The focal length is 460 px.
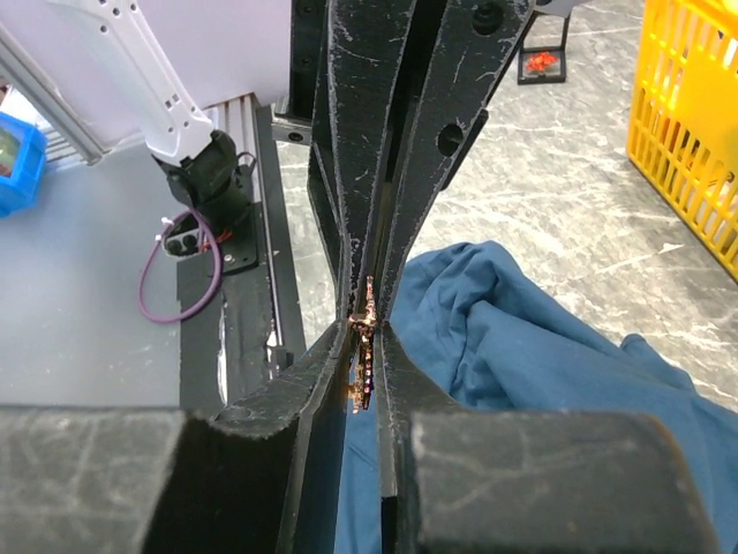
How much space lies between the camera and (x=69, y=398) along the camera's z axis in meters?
0.534

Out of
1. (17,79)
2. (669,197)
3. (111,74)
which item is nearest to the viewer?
(111,74)

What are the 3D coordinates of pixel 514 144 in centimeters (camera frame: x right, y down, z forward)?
(18.9, -17.9, 62.2)

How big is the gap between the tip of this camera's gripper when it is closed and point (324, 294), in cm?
40.4

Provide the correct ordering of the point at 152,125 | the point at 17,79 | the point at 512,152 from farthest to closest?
the point at 17,79, the point at 512,152, the point at 152,125

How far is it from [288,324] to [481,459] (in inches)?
20.49

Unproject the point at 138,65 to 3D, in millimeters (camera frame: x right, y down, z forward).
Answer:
(-223, -195, 418)

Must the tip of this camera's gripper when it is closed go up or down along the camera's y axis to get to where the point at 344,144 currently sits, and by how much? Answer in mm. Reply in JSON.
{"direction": "up", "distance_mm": 56}

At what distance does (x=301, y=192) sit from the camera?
2.151 ft

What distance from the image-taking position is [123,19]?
39.2 centimetres

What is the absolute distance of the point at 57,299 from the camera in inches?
24.75

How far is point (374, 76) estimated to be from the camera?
0.395 ft

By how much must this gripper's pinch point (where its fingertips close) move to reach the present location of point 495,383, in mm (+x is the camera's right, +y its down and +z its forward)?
(112, 80, 259)

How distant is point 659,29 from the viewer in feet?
1.390

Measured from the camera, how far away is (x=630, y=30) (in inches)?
27.89

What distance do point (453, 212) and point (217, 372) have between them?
1.126ft

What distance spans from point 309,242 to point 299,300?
0.087 meters

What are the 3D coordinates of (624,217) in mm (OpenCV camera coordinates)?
(287, -66, 524)

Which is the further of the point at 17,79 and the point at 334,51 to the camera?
the point at 17,79

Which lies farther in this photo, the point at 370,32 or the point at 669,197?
the point at 669,197

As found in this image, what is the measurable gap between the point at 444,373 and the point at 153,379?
0.339m

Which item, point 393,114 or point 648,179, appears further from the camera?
point 648,179

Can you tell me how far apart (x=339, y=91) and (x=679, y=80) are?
17.43 inches

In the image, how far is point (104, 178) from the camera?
766 millimetres

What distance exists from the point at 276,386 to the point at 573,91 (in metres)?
0.708

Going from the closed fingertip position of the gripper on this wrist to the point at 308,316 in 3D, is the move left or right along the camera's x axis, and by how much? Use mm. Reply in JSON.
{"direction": "left", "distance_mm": 76}

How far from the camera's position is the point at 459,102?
4.94 inches
